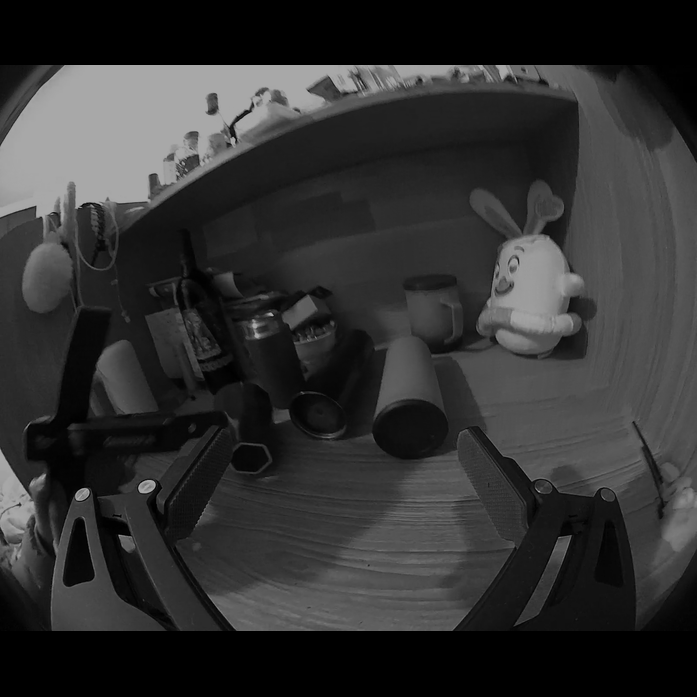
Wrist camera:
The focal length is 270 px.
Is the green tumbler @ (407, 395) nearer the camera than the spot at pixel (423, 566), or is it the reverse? the spot at pixel (423, 566)
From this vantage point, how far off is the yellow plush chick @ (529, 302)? 28.3 cm
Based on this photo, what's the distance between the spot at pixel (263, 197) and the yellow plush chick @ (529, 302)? 50.7 cm
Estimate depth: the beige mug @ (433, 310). 38.3 cm
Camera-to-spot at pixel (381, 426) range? 22.0 cm
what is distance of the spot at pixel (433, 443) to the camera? 21.7 cm
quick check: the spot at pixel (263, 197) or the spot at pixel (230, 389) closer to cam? the spot at pixel (230, 389)
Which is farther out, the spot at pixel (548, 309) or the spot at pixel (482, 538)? the spot at pixel (548, 309)
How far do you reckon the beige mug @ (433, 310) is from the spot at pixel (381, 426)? 22.9 cm
